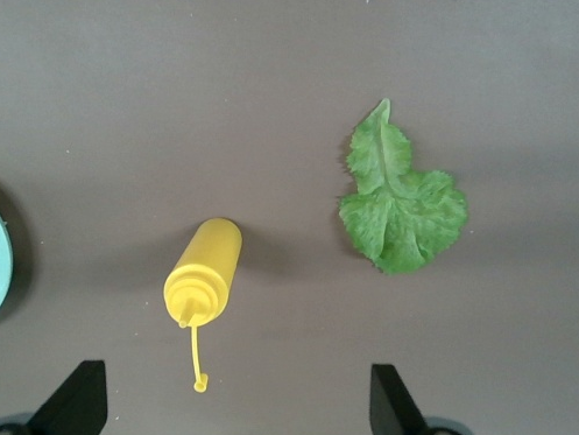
Taking depth into account, the lettuce at column 400, row 200 and the surface at column 551, row 161 are 153 mm apart.
Weighing the surface at column 510, row 413 against the lettuce at column 400, row 200 for camera distance, the nearer is the lettuce at column 400, row 200.
The depth at the surface at column 124, row 184 is 447 mm.
Measured point to point, the surface at column 240, row 308 and the surface at column 124, row 184 are 178 mm apart.
Measured from the camera, the surface at column 552, row 327 is 500 mm away.
